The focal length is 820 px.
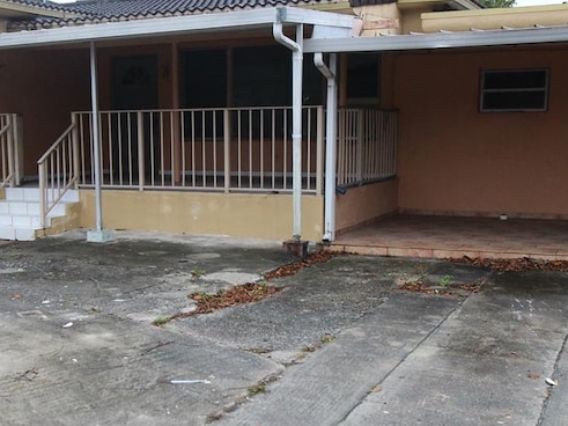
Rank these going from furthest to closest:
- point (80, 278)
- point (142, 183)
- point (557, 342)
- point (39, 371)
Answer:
point (142, 183) > point (80, 278) > point (557, 342) > point (39, 371)

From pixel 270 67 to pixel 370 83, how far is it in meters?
1.46

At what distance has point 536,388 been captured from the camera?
5.03m

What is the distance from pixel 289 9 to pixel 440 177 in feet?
15.1

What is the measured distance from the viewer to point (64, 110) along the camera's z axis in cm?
1322

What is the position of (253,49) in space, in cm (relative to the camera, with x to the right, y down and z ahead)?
(-46, -236, 1219)

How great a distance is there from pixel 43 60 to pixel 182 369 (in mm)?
8976

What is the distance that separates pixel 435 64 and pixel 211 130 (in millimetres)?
3355

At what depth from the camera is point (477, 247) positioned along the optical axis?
943 cm

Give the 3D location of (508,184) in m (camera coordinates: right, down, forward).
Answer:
(3.10, -0.37, 12.01)

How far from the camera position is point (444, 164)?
12.3m

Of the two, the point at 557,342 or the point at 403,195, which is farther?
the point at 403,195

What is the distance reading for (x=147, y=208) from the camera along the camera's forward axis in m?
10.9

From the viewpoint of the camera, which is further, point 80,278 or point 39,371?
point 80,278

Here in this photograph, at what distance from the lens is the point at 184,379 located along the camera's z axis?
504 centimetres

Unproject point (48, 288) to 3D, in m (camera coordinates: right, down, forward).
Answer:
(-2.24, 0.72, 7.63)

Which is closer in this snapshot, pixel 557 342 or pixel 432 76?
pixel 557 342

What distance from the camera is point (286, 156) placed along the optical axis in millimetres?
11447

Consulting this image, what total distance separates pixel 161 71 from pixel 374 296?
6747mm

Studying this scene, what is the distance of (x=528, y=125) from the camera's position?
38.9 feet

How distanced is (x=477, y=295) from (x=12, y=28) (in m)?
8.35

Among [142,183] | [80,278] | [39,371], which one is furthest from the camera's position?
[142,183]

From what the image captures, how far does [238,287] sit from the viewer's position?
7700 millimetres
